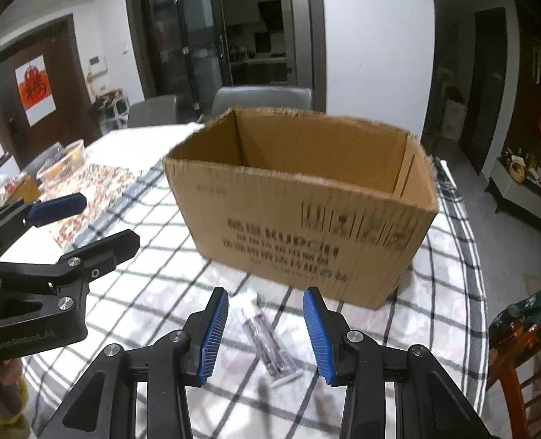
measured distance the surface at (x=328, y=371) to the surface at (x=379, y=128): 24.7 cm
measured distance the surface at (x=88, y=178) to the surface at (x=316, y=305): 78.1 cm
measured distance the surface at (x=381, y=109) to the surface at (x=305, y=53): 57.1 cm
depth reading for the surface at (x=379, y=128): 22.6 cm
